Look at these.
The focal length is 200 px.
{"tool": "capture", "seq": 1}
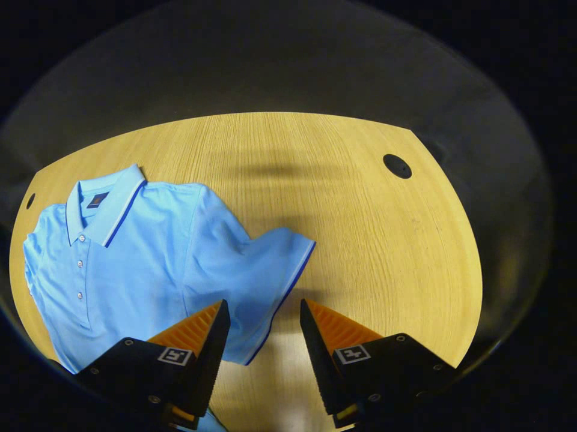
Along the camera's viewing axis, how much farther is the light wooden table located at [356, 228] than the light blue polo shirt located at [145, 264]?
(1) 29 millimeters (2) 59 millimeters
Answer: 2
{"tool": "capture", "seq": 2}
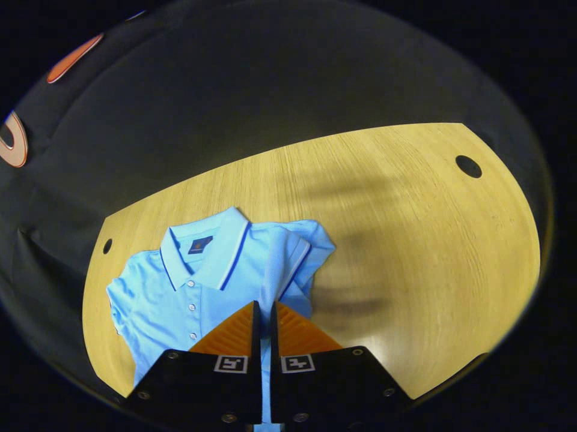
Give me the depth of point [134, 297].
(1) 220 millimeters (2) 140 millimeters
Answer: 1
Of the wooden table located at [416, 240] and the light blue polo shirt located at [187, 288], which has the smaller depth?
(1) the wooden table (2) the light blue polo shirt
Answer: 1
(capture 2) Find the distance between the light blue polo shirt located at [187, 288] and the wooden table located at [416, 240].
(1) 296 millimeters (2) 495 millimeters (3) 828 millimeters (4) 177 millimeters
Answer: 1
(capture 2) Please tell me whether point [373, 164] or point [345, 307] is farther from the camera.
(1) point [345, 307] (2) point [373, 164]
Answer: 2
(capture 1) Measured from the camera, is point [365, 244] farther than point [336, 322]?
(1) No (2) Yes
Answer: 2
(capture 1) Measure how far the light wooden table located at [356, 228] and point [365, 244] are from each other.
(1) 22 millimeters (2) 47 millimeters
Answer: 1
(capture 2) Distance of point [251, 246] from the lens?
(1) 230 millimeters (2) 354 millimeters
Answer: 1
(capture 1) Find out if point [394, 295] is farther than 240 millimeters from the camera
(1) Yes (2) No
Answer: 2
